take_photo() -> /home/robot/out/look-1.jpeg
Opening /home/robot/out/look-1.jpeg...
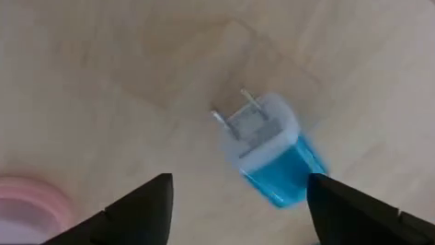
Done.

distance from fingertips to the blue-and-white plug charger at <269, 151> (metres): 0.018
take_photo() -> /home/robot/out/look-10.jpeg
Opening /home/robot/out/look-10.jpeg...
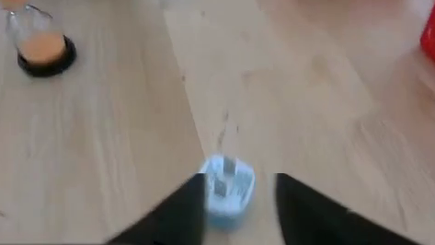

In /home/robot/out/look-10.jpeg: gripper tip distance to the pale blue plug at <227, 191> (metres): 0.058
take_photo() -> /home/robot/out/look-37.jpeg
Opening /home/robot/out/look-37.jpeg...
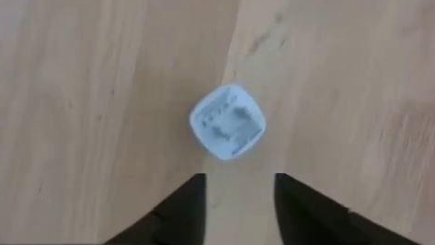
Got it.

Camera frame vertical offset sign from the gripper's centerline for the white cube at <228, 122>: up
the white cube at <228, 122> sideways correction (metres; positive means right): -0.003
